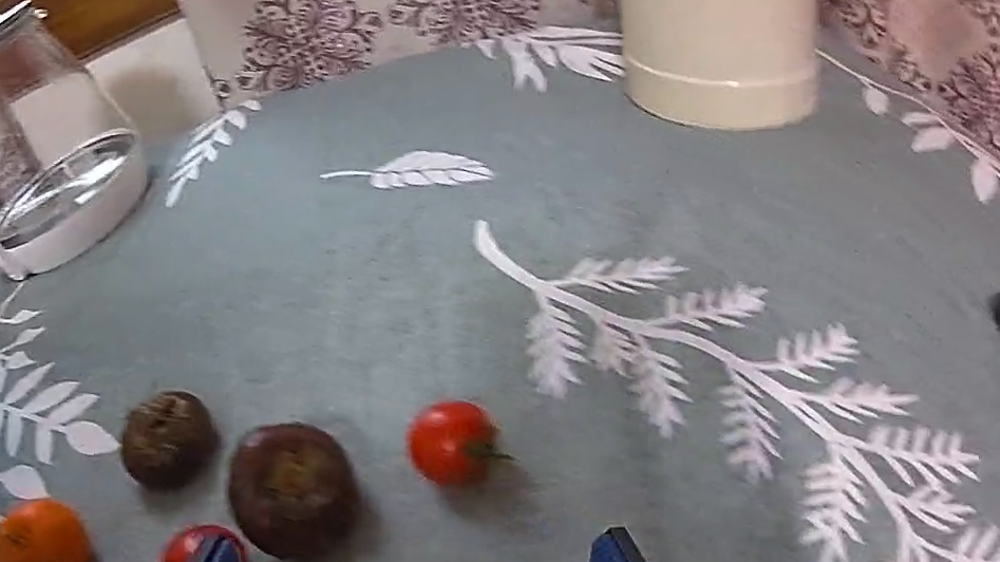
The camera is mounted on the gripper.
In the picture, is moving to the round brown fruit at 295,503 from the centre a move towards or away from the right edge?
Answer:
away from
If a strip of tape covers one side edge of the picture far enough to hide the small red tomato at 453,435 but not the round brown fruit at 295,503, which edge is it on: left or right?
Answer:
right
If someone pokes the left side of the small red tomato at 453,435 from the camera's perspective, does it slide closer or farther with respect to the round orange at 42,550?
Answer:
farther
